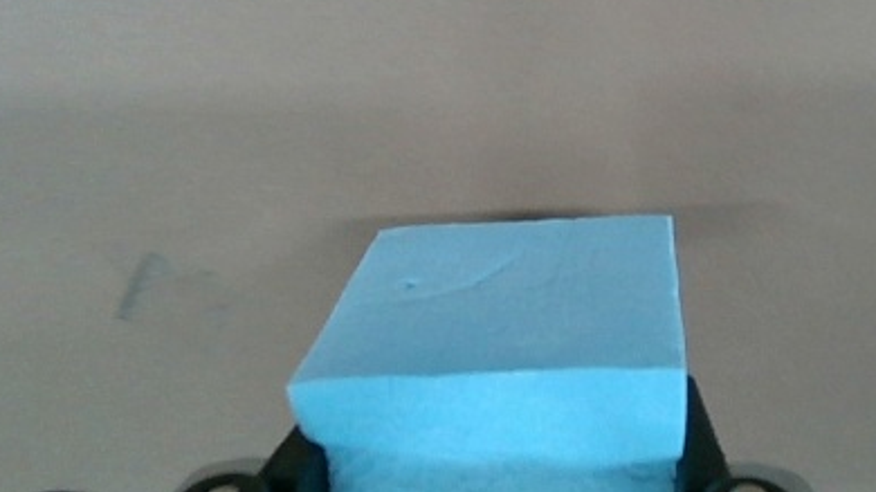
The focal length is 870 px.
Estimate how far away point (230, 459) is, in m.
0.222
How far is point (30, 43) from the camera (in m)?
0.201
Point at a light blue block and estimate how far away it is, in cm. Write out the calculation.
Location: (486, 385)
Opposite edges: (306, 432), (681, 432)
Span in pixels = 681 − 306 = 375 px
Actual span ≈ 5.4 cm
Distance from the camera = focal length × actual span / span in pixels = 870 × 5.4 / 375 = 12.5 cm
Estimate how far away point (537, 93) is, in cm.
20.8
